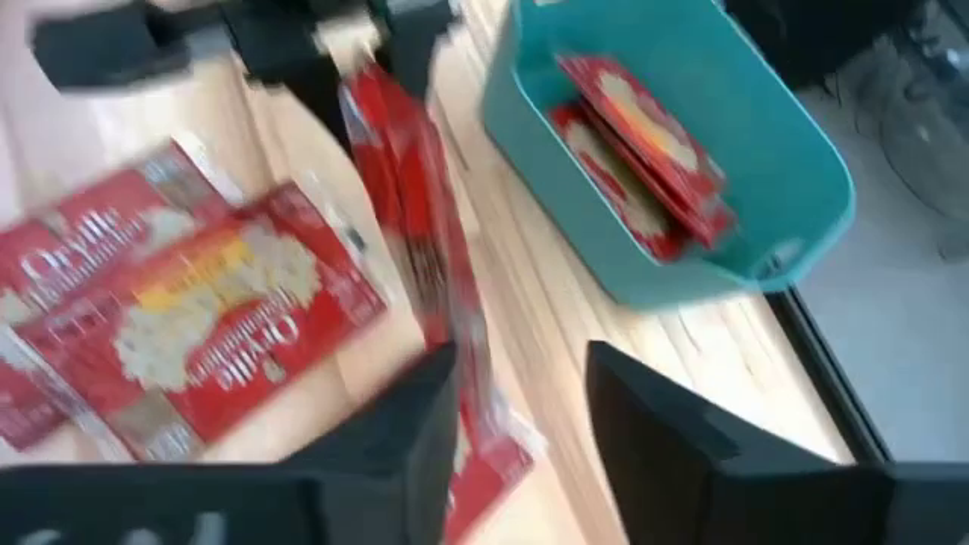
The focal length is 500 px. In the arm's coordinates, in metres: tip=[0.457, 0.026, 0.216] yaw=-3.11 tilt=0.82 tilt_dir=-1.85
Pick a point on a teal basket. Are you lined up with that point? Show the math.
Teal basket: pixel (674, 40)
Where the gripper would land, going straight down: (389, 440)
Gap right in the image ≈ 0.209 m
Gap up in the image ≈ 0.326 m
Image right, in the arm's axes = (cos(yaw), sin(yaw)) = (cos(-3.11), sin(-3.11)) = (-1.000, -0.032)
Image up, in the arm's axes = (-sin(yaw), cos(yaw)) = (0.032, -1.000)
Move = gap right × image right + gap up × image up = 0.209 × (-1.000, -0.032) + 0.326 × (0.032, -1.000) = (-0.199, -0.333) m
Goal = tip + move = (0.457, 0.026) + (-0.199, -0.333) = (0.258, -0.307) m
Distance to move = √((-0.199)² + (-0.333)²) = 0.388 m
Lined up (within 0.02 m)? 0.388 ≥ 0.02, so no
